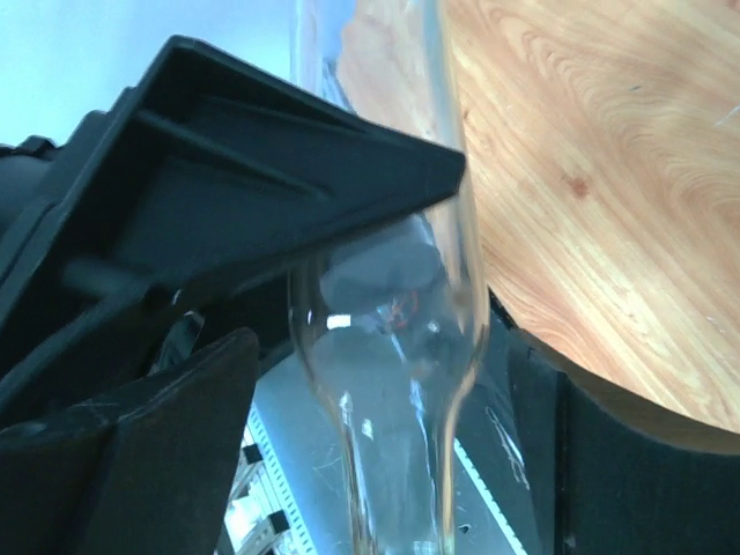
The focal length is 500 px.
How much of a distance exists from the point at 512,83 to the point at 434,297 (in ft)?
1.04

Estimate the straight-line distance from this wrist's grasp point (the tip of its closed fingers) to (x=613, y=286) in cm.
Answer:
26.2

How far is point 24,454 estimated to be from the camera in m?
0.06

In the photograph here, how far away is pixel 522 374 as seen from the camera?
127 millimetres

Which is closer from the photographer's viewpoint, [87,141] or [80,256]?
[80,256]

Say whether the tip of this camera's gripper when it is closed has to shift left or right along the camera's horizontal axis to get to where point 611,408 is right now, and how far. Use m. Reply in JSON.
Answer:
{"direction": "right", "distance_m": 0.038}

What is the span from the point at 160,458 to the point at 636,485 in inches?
3.06

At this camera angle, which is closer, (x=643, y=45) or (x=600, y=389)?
(x=600, y=389)

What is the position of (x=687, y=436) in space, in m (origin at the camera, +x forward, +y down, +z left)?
(0.068, 0.023, -0.045)

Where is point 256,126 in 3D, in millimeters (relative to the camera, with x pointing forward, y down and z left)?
(135, -40, 30)

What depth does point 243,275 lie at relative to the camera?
0.12 metres

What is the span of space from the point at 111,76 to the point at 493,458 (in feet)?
1.75

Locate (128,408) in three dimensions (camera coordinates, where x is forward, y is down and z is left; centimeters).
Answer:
(8.8, 2.3, 4.1)

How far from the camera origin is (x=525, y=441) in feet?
0.40

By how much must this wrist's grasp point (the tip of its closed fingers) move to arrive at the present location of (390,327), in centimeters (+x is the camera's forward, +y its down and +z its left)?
(0.4, -0.3, -0.3)

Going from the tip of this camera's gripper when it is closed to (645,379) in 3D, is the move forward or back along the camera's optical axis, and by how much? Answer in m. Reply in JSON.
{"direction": "forward", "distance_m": 0.183}

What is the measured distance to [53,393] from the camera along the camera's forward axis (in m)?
0.10

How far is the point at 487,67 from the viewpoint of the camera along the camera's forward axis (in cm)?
42.0

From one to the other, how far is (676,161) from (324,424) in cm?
50.7

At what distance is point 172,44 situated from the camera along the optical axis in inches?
4.96

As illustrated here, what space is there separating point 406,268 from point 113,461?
0.312 ft

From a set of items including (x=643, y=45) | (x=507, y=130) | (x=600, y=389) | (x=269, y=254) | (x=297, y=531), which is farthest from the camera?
(x=297, y=531)

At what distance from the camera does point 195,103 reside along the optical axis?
0.447 feet

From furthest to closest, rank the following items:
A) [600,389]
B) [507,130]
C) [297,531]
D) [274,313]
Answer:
[297,531], [507,130], [274,313], [600,389]

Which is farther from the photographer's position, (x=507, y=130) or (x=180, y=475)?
(x=507, y=130)

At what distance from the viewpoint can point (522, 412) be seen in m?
0.13

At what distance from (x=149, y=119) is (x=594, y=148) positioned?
0.32 metres
